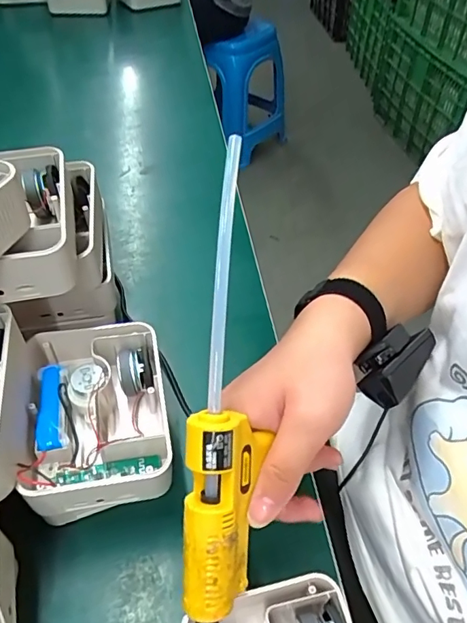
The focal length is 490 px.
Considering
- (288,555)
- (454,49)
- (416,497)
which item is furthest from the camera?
(454,49)

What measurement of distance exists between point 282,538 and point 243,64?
1.865m

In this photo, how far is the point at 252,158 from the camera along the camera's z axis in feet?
6.733

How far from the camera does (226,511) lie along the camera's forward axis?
0.266 m

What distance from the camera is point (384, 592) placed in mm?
405

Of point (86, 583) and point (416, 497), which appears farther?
point (416, 497)

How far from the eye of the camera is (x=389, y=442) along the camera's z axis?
0.457m

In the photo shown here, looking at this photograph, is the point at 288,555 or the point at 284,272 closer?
the point at 288,555

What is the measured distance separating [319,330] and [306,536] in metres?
0.137

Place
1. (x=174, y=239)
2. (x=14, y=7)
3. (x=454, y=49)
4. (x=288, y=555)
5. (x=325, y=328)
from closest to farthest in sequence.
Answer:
(x=288, y=555) < (x=325, y=328) < (x=174, y=239) < (x=14, y=7) < (x=454, y=49)

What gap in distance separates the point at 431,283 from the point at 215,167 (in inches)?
16.94

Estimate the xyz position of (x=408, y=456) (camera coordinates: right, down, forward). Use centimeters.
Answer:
(15.1, 12.6, 42.1)

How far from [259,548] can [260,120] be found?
1983mm

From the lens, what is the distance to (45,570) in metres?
0.332

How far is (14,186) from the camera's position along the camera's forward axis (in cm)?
29.0

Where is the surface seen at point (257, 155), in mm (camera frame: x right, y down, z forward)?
(98, -649, 2068)

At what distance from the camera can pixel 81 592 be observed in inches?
12.86

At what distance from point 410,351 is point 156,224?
374 millimetres

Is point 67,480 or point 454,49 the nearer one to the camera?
point 67,480

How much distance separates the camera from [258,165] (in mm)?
2079

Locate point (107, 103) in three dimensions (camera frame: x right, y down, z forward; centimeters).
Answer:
(-22.3, -36.4, 86.9)

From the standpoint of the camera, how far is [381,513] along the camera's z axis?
1.383 ft

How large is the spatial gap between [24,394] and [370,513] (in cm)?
30.9
